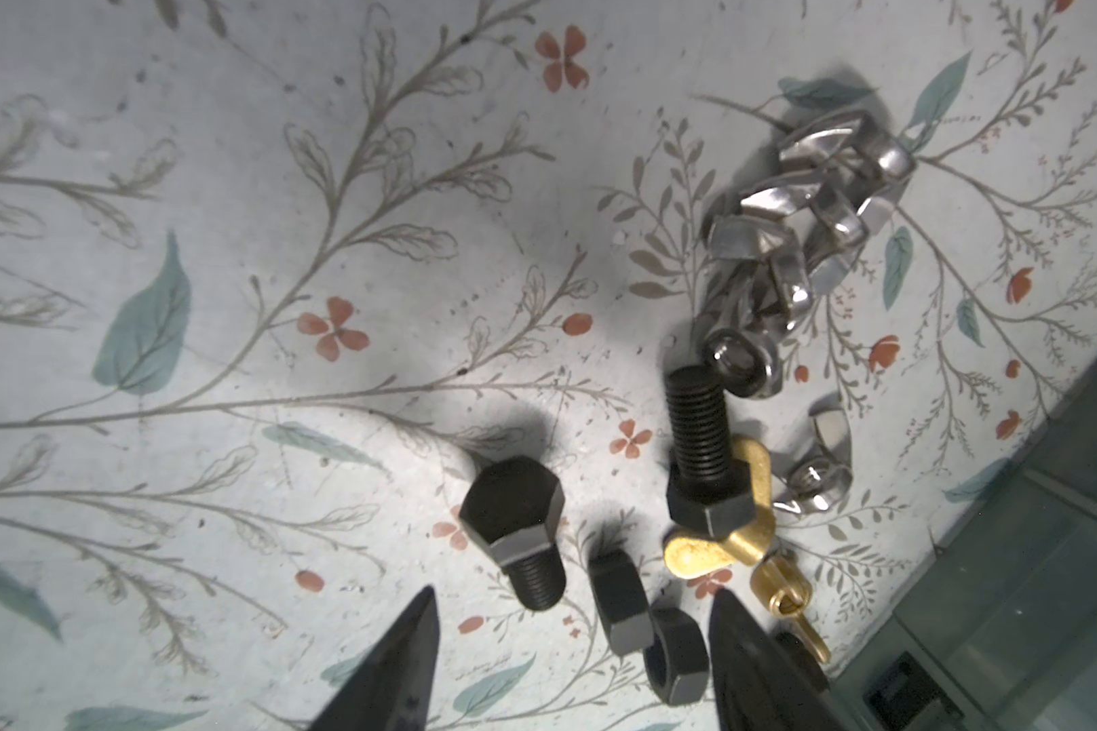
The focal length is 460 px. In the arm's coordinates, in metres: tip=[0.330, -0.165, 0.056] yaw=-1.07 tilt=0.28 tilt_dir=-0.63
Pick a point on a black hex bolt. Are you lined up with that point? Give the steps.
Black hex bolt: at (511, 510)
Spot straight below the gripper: (548, 551)
Error right in the picture ~ -0.007 m
Error up in the picture ~ 0.010 m
Picture right, in the arm's axes = (cos(yaw), sin(yaw)) = (cos(-1.07), sin(-1.07)) = (0.480, -0.877)
Picture up, in the arm's axes = (-sin(yaw), cos(yaw)) = (0.877, 0.480)
Move = error right * picture right + error up * picture up = -0.007 * (0.480, -0.877) + 0.010 * (0.877, 0.480) = (0.005, 0.011) m
New position = tip + move = (0.330, -0.165) + (0.005, 0.011) = (0.335, -0.154) m
Distance to move = sqrt(0.005**2 + 0.011**2) = 0.012 m
Lined up (within 0.02 m)? 0.012 < 0.02, so yes
